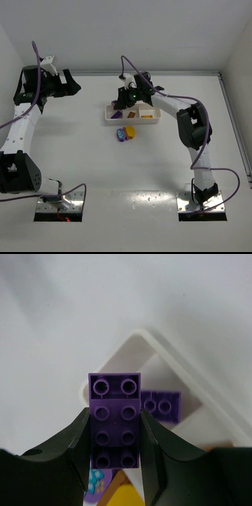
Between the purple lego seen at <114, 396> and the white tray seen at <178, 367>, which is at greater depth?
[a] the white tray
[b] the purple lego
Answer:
a
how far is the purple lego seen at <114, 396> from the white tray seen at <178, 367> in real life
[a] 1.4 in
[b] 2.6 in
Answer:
b
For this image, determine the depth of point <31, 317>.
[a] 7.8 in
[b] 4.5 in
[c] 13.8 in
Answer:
c
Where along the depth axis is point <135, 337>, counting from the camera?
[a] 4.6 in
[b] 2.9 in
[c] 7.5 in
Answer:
c
